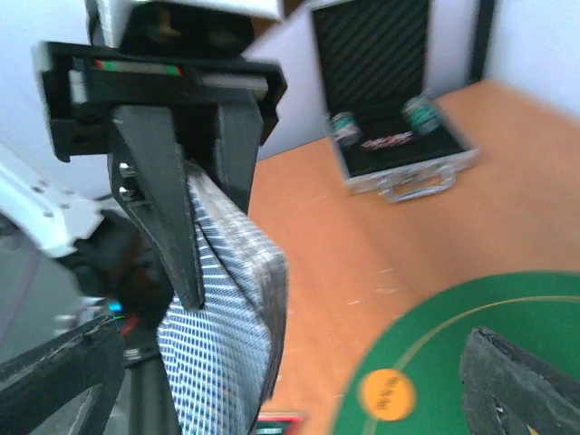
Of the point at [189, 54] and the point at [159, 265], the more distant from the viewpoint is the point at [159, 265].
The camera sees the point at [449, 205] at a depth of 516 mm.
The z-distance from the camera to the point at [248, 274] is 93 mm.
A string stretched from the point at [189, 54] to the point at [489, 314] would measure 400 mm.
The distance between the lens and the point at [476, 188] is 527 mm.
